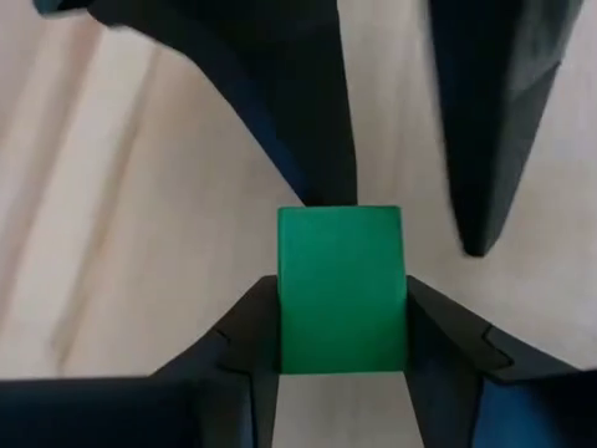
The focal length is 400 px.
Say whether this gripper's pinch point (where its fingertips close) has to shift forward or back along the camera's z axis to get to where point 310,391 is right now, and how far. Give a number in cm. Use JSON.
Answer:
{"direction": "forward", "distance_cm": 2.4}

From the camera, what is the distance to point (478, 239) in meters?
0.076

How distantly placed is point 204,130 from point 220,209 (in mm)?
40

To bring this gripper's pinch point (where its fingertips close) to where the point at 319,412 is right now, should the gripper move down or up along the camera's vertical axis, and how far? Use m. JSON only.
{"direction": "down", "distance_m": 0.042}

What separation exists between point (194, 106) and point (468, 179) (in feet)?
0.485

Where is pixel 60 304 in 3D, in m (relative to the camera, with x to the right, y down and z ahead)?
(-0.106, 0.036, 0.177)

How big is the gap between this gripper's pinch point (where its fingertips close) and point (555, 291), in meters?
0.068

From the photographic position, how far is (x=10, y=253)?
0.196 metres

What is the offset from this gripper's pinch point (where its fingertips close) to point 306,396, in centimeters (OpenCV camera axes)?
(-0.8, 3.8, 2.4)

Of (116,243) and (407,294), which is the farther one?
(116,243)

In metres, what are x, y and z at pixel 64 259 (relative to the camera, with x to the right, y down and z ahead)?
(-0.108, 0.016, 0.184)

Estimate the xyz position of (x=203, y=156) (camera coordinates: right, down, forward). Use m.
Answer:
(-0.042, -0.030, 0.176)

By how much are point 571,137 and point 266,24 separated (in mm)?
106

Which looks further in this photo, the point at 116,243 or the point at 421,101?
the point at 116,243

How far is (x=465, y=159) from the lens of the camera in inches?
2.60

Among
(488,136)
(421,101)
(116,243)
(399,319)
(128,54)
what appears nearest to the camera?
(488,136)

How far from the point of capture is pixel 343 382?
131 mm

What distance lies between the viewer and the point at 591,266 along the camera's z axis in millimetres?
119

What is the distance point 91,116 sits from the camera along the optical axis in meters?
0.205

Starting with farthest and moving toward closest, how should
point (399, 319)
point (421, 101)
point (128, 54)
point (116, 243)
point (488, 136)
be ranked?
point (128, 54)
point (116, 243)
point (421, 101)
point (399, 319)
point (488, 136)

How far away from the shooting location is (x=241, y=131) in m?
0.173

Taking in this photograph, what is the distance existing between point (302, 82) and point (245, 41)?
18 mm

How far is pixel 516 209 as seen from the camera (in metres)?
0.130

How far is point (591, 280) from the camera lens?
11.8cm

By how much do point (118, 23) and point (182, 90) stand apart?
0.335 ft

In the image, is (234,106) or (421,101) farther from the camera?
(421,101)
